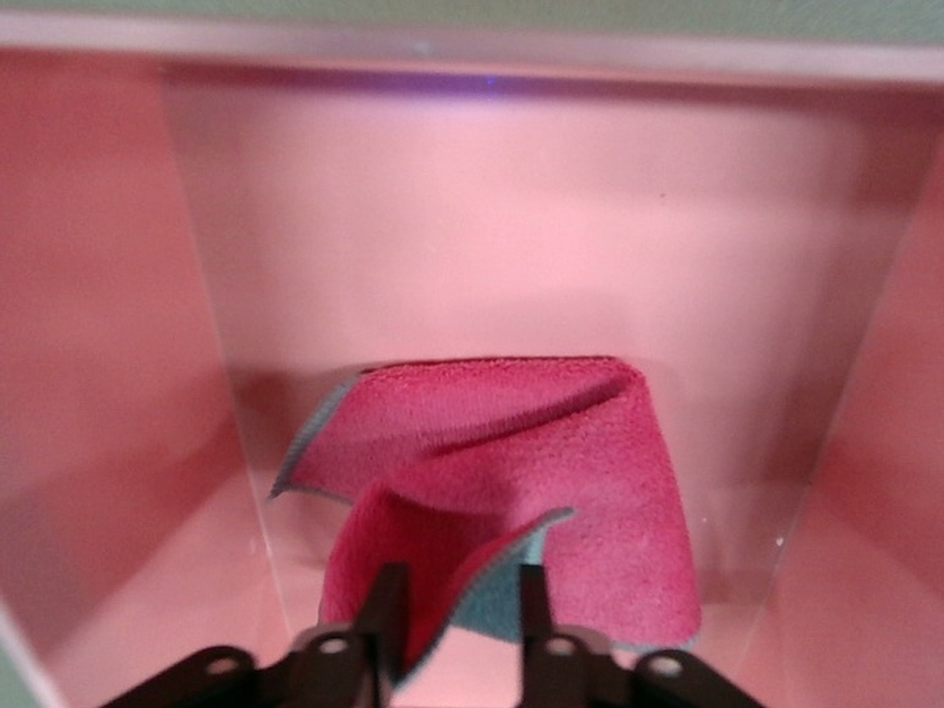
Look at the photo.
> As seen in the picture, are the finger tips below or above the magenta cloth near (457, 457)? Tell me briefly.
The finger tips appear below the magenta cloth near (457, 457) in the picture.
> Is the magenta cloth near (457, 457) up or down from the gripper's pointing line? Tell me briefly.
It's up in the gripper's frame.
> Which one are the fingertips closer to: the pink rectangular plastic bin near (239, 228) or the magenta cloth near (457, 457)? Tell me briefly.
It's the magenta cloth that's closer.
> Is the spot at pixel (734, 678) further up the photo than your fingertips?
No.
